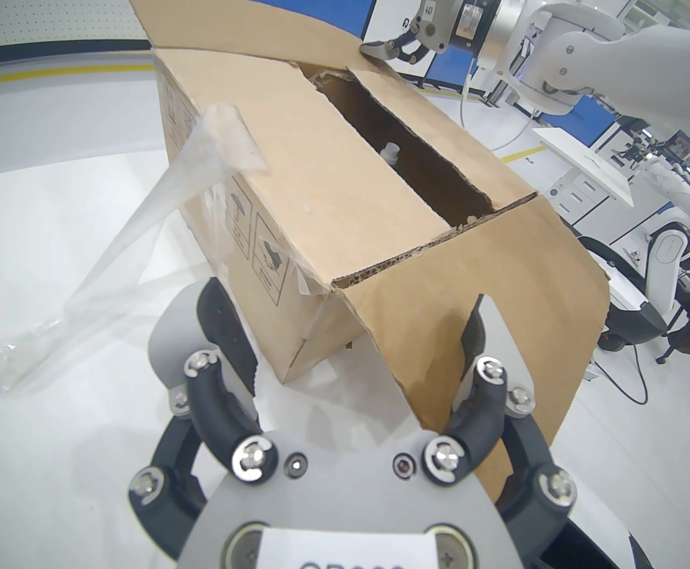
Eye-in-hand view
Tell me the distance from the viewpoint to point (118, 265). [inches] 9.4 inches
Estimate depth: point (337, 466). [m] 0.061 meters
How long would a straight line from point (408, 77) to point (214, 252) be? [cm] 421.0 centimeters
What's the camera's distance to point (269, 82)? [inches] 7.6 inches
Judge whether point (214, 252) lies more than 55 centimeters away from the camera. no
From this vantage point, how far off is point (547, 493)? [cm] 6.3 centimeters
